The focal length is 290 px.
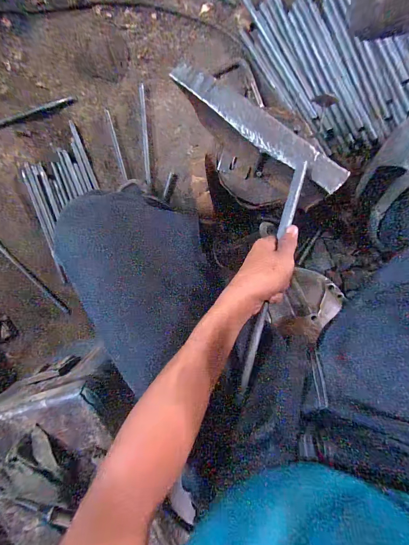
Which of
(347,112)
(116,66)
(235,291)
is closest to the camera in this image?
(235,291)

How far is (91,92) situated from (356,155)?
2.354 feet

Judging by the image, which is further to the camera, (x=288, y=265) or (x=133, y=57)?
(x=133, y=57)

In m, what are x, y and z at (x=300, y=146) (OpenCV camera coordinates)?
(0.140, -0.183, 0.422)

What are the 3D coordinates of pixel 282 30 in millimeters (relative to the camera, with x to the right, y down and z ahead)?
(190, -589, 704)

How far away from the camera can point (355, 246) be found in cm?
74.7

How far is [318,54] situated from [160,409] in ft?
2.745

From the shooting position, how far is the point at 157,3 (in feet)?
2.369

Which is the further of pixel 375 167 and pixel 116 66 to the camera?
pixel 116 66

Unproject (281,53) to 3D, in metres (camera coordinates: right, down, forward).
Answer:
(0.190, -0.541, 0.713)

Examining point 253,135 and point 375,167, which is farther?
point 375,167

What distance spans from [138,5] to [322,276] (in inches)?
32.96

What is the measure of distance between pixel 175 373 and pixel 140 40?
32.90 inches

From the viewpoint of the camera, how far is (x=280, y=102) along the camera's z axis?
72.0cm

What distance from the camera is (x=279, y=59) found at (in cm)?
71.5

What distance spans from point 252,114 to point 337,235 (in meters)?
0.459

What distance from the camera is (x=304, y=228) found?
2.602 feet

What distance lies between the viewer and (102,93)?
785mm

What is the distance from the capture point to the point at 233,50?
0.722 m

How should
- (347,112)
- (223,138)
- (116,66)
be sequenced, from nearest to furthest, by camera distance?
(223,138) → (347,112) → (116,66)

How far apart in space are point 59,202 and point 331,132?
2.484 ft

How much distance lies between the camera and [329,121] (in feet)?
2.328

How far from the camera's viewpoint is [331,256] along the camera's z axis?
777mm
